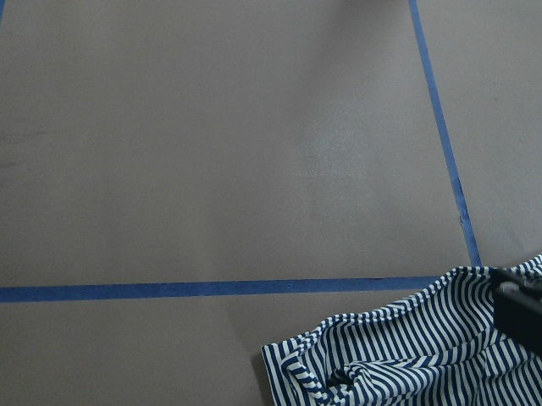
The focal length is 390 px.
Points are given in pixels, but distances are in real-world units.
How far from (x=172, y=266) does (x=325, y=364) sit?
12.8 cm

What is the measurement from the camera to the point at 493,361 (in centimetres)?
29.8

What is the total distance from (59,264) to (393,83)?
331 mm

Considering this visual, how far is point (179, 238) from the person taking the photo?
0.291 m

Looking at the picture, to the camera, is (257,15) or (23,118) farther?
(257,15)

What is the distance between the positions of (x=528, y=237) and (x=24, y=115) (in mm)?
437

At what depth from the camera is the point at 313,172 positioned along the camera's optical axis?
13.16 inches

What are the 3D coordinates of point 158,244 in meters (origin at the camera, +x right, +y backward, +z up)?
(-0.082, -0.286, -0.028)

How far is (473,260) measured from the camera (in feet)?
1.109

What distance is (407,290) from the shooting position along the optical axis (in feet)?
1.035

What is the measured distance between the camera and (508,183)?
1.233 feet

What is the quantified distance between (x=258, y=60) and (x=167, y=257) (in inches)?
7.82

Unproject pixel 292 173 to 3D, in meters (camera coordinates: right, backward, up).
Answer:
(0.018, -0.329, 0.026)

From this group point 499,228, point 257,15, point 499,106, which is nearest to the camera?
point 499,228

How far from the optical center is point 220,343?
0.272 meters

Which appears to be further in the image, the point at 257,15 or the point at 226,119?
the point at 257,15

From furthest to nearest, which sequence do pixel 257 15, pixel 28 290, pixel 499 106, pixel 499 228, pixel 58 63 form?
1. pixel 499 106
2. pixel 257 15
3. pixel 499 228
4. pixel 58 63
5. pixel 28 290

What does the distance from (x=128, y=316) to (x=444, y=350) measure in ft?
0.753

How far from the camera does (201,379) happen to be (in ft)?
0.859

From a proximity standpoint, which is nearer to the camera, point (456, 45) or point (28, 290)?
point (28, 290)

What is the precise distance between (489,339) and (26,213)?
35.3 centimetres

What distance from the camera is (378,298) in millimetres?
308

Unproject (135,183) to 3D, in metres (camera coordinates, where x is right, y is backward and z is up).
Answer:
(-0.103, -0.298, 0.017)
